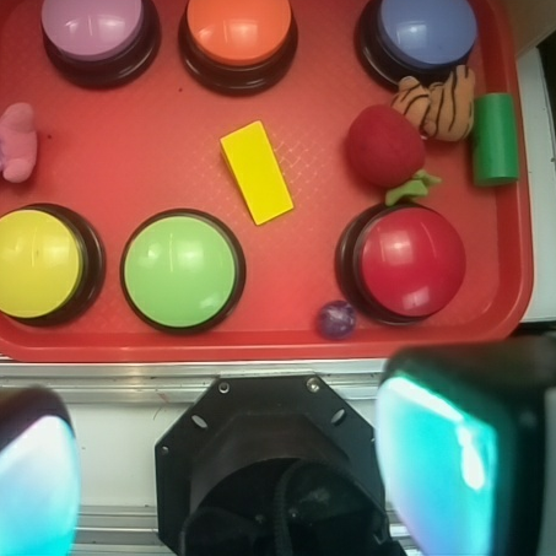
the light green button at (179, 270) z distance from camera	253 mm
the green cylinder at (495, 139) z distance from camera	267 mm
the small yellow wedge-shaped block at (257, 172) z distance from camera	275 mm
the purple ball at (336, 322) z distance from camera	270 mm
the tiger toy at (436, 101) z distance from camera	262 mm
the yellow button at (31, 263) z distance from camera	257 mm
